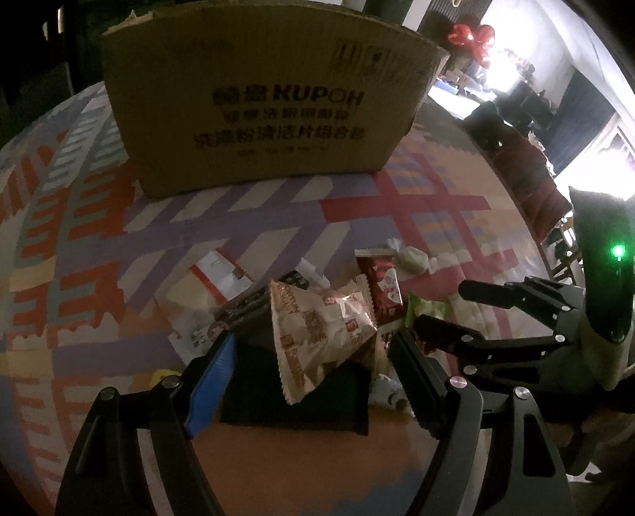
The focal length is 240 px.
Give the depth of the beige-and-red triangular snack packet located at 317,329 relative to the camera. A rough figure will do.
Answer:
12 cm
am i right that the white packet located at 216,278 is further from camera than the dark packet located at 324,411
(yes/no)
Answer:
yes
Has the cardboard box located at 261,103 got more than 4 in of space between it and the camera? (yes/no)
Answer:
yes
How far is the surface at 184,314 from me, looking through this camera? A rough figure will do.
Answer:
14 cm
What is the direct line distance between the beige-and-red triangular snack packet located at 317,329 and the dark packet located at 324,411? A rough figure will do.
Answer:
6 cm
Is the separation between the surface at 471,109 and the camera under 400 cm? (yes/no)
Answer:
yes
